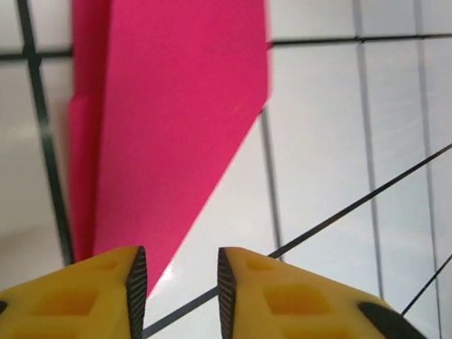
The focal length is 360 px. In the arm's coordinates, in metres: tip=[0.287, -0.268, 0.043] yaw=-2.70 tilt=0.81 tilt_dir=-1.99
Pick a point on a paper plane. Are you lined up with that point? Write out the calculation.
Paper plane: at (179, 76)
Where the gripper would land if lowered vertically: (118, 236)
Offset right in the picture ~ 0.026 m
Offset up in the picture ~ 0.056 m
Picture right, in the arm's axes = (cos(yaw), sin(yaw)) = (cos(-2.70), sin(-2.70)) = (-0.904, -0.427)
Picture up, in the arm's axes = (-sin(yaw), cos(yaw)) = (0.427, -0.904)
Move = offset right * picture right + offset up * picture up = 0.026 * (-0.904, -0.427) + 0.056 * (0.427, -0.904) = (0.000, -0.062) m
New position = tip + move = (0.287, -0.268) + (0.000, -0.062) = (0.287, -0.330) m
Distance to move = sqrt(0.000**2 + (-0.062)**2) = 0.062 m
Lined up (within 0.02 m)? 0.062 >= 0.02, so no
